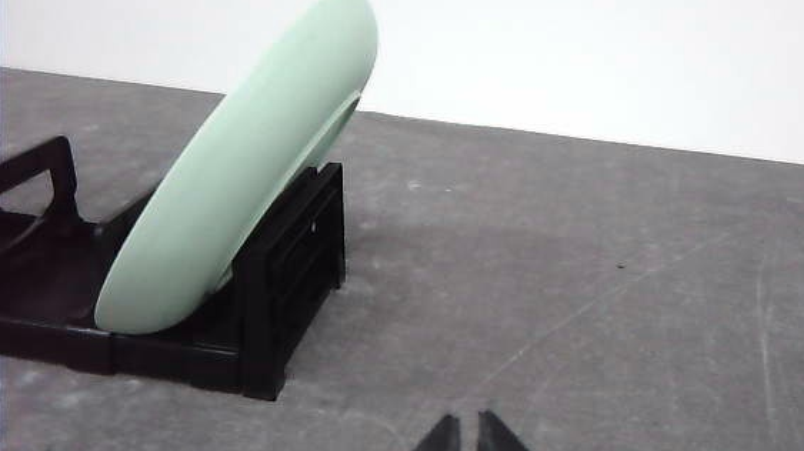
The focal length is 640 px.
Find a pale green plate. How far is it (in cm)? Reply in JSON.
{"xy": [286, 114], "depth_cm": 23.4}
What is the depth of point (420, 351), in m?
0.348
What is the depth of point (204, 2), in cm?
67.7
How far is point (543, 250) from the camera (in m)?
0.462
